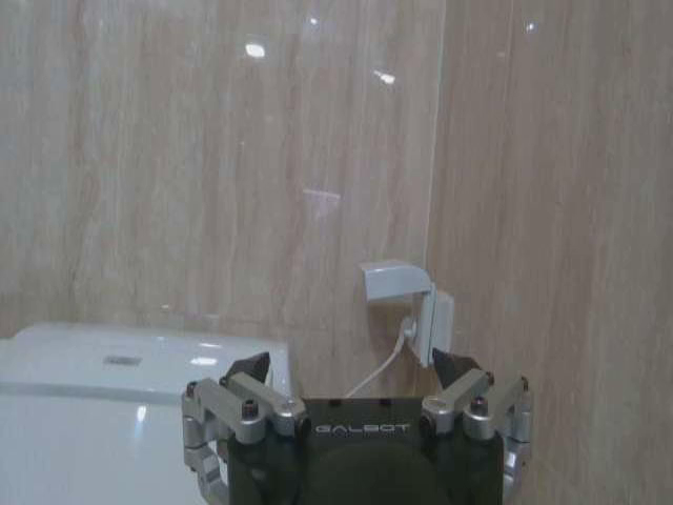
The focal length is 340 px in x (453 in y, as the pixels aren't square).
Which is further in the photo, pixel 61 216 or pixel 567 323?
pixel 61 216

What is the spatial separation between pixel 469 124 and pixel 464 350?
0.907 feet

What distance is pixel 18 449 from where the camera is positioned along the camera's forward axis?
30.2 centimetres

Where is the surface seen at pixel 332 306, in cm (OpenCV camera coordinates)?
(-1.3, 7.3, 67.7)

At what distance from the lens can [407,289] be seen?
0.56 metres

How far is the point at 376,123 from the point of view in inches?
27.14

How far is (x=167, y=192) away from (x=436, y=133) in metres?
0.54

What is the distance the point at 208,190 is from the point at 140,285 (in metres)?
0.19

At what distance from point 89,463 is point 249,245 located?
39.2 cm

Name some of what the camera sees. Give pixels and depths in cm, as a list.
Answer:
- wall socket (420, 305): 58.9 cm
- tank cover (116, 362): 38.3 cm

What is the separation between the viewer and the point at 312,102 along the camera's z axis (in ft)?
2.23

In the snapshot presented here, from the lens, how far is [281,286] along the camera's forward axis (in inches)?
26.36

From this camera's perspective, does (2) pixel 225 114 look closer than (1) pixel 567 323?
No

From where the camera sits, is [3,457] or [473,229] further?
[473,229]

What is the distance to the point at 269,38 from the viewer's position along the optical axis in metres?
0.68

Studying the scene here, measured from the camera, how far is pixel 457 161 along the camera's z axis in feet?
1.95

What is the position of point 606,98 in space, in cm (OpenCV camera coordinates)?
(24.1, -10.8, 30.5)

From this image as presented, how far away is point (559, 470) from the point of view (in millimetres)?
323
